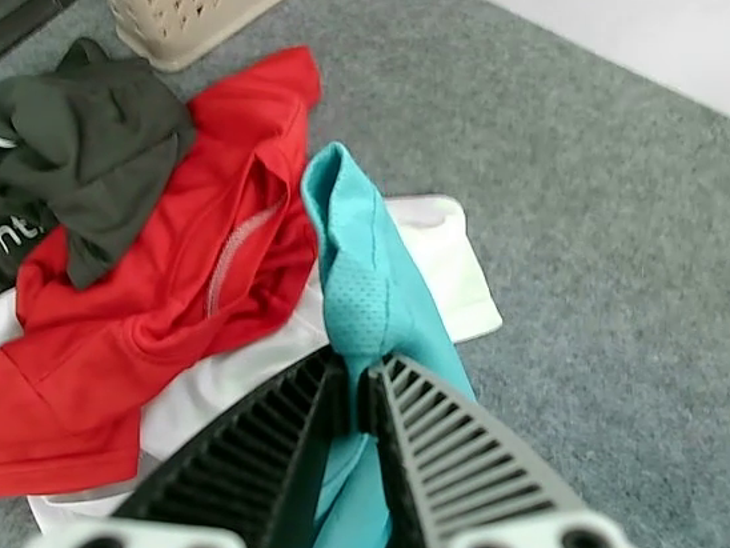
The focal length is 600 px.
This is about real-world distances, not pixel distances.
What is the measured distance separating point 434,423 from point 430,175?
315 millimetres

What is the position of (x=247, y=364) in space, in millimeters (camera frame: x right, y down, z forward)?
(-64, 49, 330)

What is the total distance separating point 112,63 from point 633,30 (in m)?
0.35

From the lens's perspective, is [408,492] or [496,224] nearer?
[408,492]

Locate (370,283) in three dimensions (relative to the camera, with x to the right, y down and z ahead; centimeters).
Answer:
(0.1, 0.2, 12.8)

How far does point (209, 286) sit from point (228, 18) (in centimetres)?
21.6

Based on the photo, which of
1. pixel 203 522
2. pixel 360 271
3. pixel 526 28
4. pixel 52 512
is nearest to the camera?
pixel 203 522

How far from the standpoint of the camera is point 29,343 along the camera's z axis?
0.966 feet

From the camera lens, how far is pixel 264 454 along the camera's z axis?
98 mm

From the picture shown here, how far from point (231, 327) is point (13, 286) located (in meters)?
0.14

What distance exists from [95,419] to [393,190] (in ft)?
0.72

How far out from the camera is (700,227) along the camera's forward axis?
0.41 m

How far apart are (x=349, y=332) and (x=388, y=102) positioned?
32.1 centimetres

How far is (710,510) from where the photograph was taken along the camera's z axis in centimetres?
34.2

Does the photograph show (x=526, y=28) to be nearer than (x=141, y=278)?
No

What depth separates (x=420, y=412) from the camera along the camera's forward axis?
10.7 centimetres

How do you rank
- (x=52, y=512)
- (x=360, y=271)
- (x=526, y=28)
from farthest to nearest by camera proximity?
(x=526, y=28), (x=52, y=512), (x=360, y=271)

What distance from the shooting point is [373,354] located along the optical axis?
5.06 inches

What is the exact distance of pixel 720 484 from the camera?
0.35m

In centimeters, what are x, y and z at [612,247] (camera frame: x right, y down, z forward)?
(16.2, -1.7, 39.6)

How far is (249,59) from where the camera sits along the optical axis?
416 millimetres

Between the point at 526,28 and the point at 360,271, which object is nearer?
the point at 360,271

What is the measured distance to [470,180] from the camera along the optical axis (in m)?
0.41
